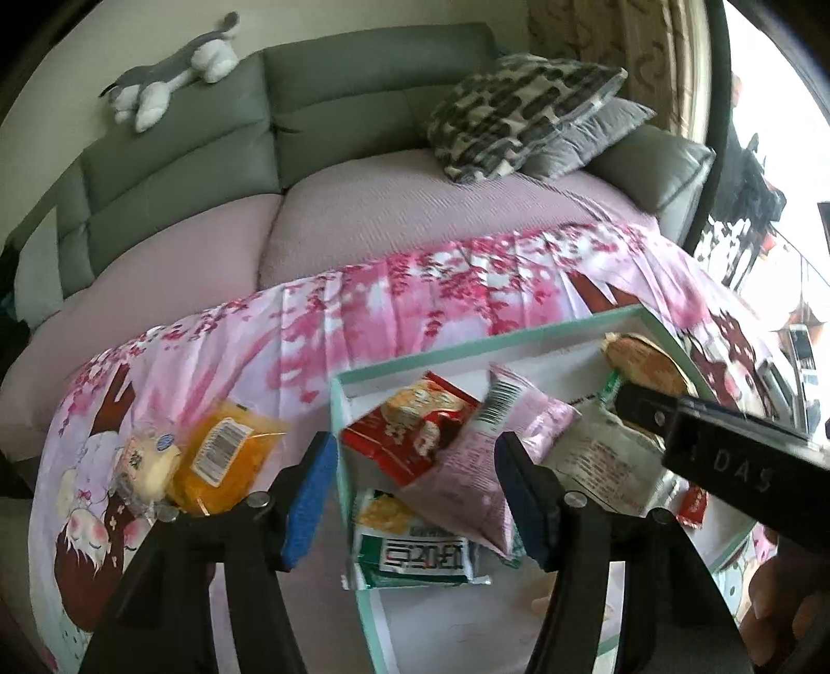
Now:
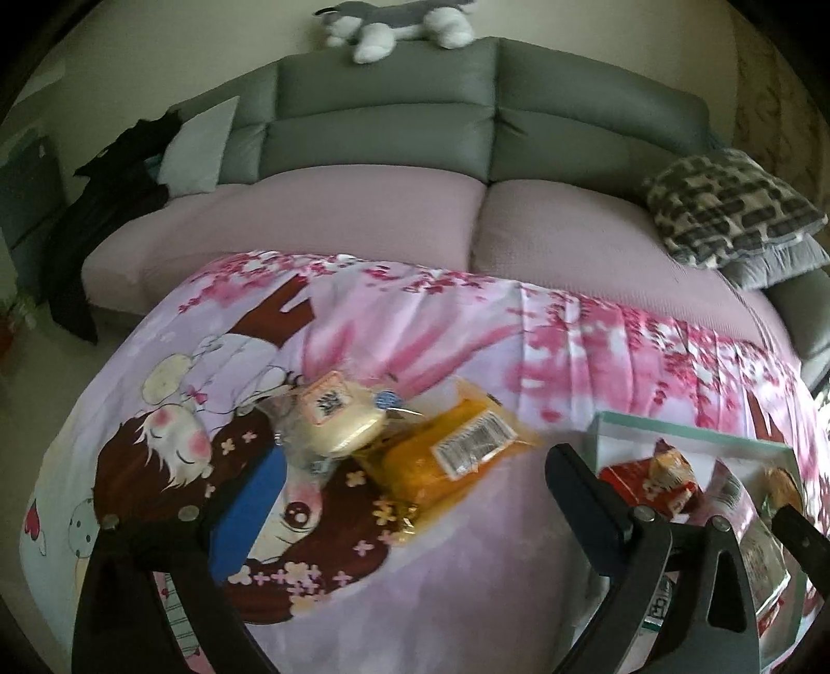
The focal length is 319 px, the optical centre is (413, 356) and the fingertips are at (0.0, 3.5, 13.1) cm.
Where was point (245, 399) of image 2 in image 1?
[109, 482]
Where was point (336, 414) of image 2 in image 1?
[141, 467]
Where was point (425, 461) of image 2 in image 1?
[192, 478]
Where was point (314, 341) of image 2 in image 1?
[136, 416]
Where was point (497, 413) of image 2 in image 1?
[235, 419]
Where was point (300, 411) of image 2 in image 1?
[125, 474]
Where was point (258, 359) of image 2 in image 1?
[109, 448]
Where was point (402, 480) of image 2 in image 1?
[188, 498]
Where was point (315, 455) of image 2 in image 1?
[143, 503]
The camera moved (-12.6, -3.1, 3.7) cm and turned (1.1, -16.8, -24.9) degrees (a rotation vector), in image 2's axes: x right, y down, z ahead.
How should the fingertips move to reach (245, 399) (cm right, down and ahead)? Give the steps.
In image 1: (109, 482)
Lens distortion: too large to triangulate
Estimated depth ≈ 23.8 cm
Right of the camera ≈ -14.1 cm
Down from the camera ≈ 3.5 cm
Offset = (right, down, depth) - fingertips = (-14.1, 3.5, 23.8) - (0.0, 3.5, 13.1) = (-14.1, 0.0, 10.7) cm
Is that point where the fingertips would close? no
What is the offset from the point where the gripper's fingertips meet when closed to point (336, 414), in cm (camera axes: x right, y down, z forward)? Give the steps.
In image 1: (141, 467)
Lens distortion: too large to triangulate
Estimated depth ≈ 18.6 cm
Right of the camera ≈ -4.6 cm
Down from the camera ≈ 3.5 cm
Offset = (right, down, depth) - fingertips = (-4.6, 3.5, 18.6) - (0.0, 3.5, 13.1) = (-4.6, 0.0, 5.5) cm
Is that point where the fingertips would close? no
